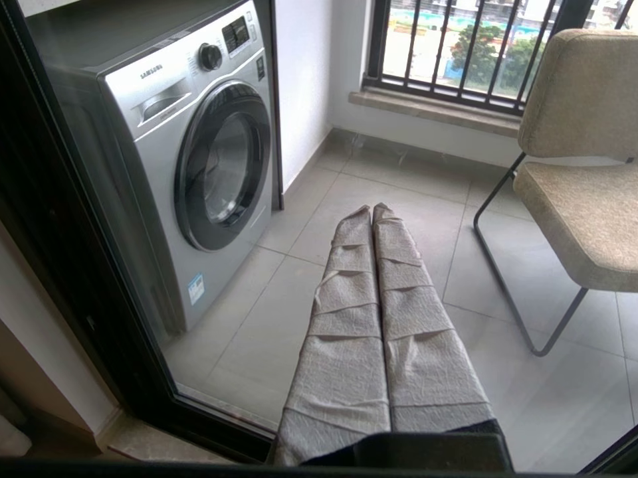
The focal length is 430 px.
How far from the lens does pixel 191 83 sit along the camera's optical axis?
0.982 meters

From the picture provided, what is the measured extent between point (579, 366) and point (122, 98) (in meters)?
1.405

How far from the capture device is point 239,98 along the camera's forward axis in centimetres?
113.7

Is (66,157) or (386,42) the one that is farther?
(386,42)

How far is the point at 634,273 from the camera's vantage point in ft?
3.376

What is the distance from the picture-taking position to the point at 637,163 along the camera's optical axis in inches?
55.42

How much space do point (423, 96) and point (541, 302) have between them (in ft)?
3.417

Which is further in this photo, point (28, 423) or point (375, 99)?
point (375, 99)

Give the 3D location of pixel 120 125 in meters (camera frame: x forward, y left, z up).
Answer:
(0.833, 0.378, 0.217)

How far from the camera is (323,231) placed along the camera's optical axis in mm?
1683

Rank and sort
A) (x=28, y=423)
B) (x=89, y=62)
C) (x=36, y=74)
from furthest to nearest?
(x=28, y=423), (x=89, y=62), (x=36, y=74)

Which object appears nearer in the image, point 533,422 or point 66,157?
point 66,157

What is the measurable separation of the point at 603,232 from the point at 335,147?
1.256 meters

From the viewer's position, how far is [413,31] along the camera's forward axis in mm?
1788

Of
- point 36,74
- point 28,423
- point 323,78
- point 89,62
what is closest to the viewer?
point 36,74

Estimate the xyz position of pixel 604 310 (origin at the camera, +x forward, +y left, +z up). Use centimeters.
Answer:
(140.6, -96.3, -24.2)

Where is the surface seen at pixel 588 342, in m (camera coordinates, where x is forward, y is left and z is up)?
(1.321, -0.853, -0.330)

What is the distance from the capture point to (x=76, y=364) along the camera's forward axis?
3.080ft

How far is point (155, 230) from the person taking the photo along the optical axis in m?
0.998

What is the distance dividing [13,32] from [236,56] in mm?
660

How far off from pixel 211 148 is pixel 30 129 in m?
0.549

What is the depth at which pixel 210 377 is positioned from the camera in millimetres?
1237

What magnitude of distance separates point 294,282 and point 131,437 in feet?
2.166
